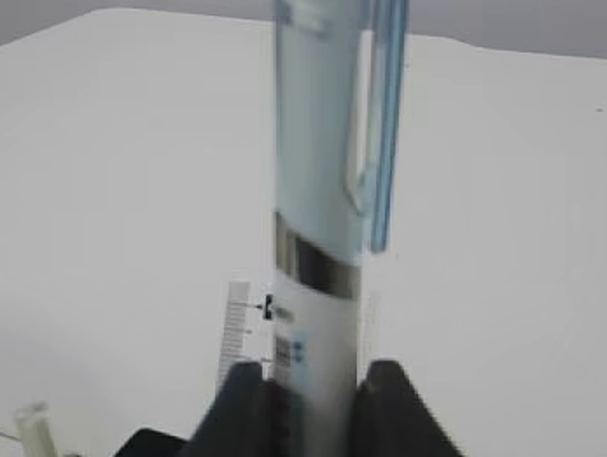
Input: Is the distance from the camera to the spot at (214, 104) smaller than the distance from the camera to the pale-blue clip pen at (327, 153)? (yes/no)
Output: no
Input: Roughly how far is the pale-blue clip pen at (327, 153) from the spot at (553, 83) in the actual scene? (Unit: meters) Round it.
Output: 0.64 meters or so.
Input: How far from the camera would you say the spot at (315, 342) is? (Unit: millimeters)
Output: Approximately 108 millimeters.
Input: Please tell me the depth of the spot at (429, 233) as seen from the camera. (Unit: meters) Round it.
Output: The camera is 0.48 meters from the spot at (429, 233).
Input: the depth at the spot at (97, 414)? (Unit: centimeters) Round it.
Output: Roughly 36 centimeters from the viewpoint.
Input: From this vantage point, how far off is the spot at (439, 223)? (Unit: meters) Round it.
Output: The depth is 0.49 meters.
